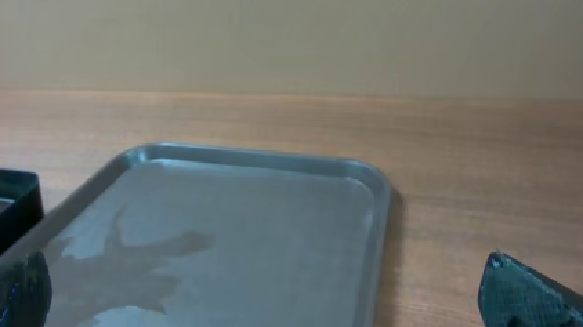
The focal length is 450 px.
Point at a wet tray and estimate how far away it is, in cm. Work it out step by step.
Position in the image: (241, 235)
Opposite edges: (7, 251), (383, 251)
Span in the image = 383 - 7 = 376 px
Real span ~ 31.1 cm
Depth = focal length * real span / span in the image = 450 * 31.1 / 376 = 37.2 cm
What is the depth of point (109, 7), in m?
0.675
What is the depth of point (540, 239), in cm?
34.6
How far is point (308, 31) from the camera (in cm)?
60.5
